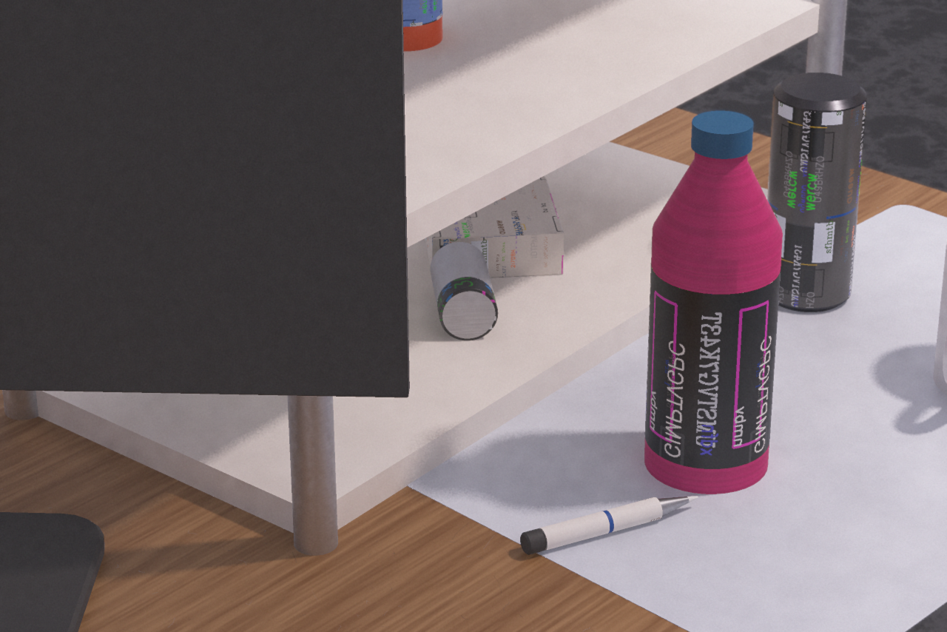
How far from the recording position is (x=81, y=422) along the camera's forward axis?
1254mm

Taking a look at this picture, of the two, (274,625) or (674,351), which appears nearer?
(274,625)

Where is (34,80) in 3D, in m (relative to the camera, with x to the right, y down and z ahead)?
(-0.182, -0.098, 0.971)

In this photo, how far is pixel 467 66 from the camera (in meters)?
1.322

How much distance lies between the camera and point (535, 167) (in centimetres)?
122.1

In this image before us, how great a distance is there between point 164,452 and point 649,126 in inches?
21.57

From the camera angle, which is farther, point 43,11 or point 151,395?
point 151,395

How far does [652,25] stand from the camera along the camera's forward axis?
138.0cm

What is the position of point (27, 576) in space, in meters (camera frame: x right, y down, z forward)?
(-0.213, 0.125, 1.121)

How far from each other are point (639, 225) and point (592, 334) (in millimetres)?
149

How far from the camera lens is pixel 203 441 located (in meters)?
1.219

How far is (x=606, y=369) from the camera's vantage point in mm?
1323

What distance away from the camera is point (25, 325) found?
3.359 feet

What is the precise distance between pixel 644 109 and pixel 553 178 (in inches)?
9.14

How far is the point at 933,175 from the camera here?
3.612 m

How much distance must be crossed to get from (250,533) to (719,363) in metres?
0.249

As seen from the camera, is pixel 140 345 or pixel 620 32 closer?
pixel 140 345
